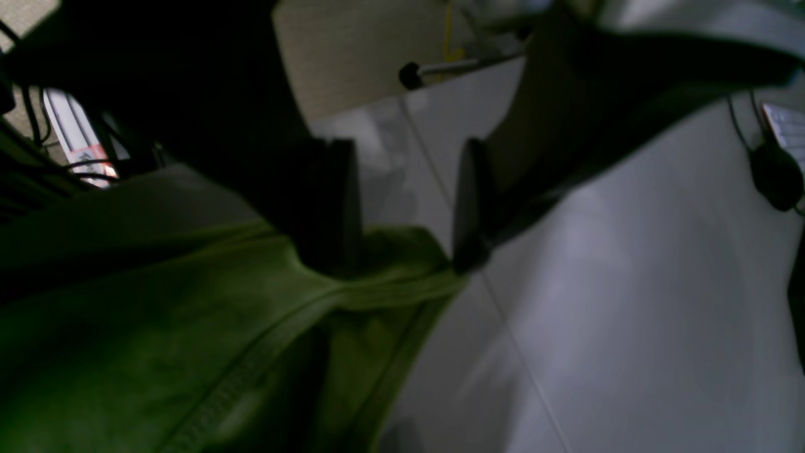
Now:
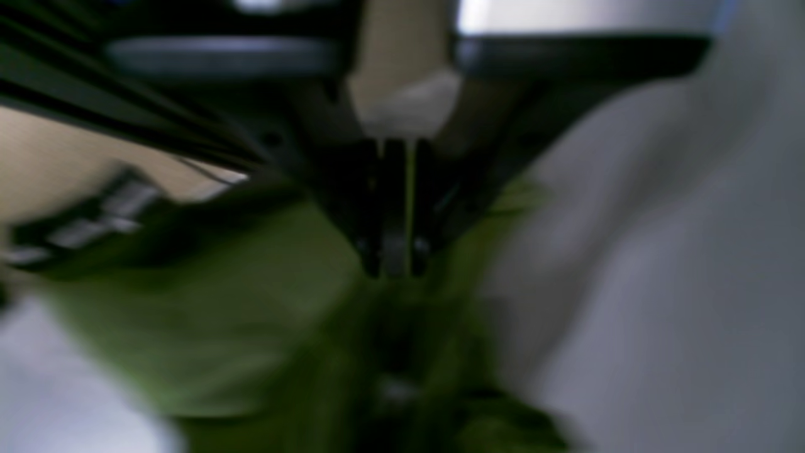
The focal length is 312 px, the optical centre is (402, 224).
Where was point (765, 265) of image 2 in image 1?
[677, 350]
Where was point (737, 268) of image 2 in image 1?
[654, 356]
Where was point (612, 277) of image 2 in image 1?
[544, 377]
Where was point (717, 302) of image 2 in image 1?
[644, 397]
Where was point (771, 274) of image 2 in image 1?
[684, 359]
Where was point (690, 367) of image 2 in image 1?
out of view
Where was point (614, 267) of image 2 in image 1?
[544, 363]
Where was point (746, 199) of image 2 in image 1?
[646, 280]
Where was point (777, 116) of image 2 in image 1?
[660, 199]
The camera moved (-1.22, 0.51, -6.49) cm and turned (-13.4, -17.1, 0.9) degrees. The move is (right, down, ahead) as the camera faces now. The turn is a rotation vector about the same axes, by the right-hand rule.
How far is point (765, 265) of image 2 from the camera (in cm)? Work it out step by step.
Match in image 1: (677, 350)
Lens distortion: too large to triangulate
Depth ≈ 26.4 cm
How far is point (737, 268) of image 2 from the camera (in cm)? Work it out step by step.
Match in image 1: (654, 356)
Lens distortion: too large to triangulate
Depth ≈ 25.8 cm
